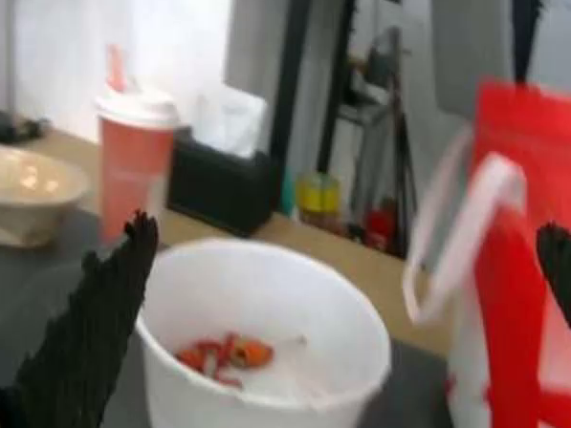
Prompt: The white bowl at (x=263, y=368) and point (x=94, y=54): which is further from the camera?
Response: point (x=94, y=54)

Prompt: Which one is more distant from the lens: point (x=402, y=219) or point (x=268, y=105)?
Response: point (x=402, y=219)

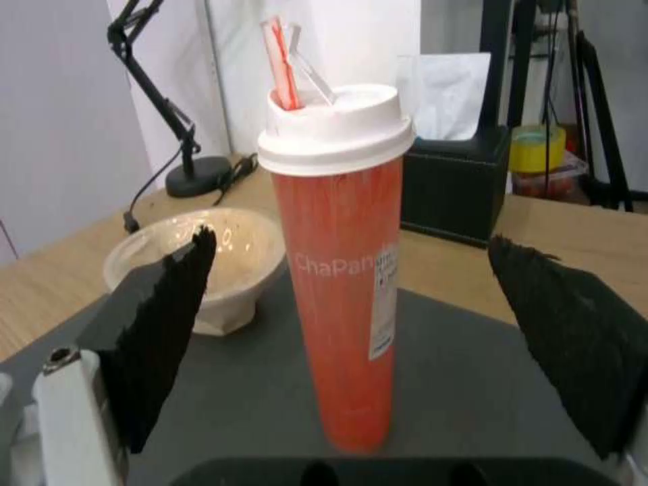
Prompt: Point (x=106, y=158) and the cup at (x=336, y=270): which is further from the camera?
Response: point (x=106, y=158)

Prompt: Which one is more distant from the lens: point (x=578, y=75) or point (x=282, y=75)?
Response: point (x=578, y=75)

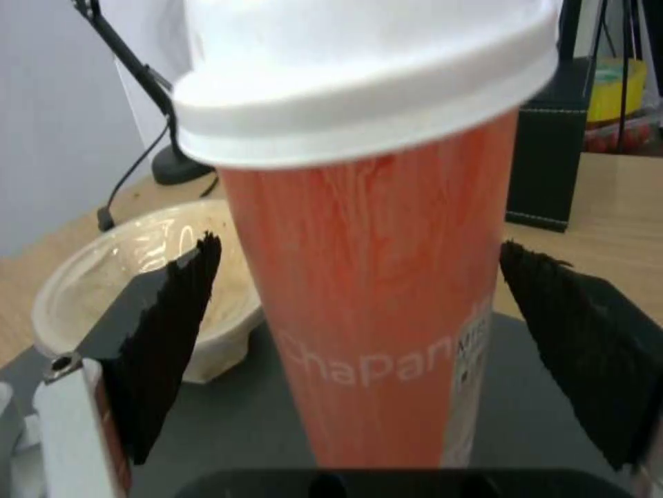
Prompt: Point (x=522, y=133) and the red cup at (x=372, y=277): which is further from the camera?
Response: point (x=522, y=133)

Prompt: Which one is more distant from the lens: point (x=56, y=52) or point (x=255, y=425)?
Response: point (x=56, y=52)

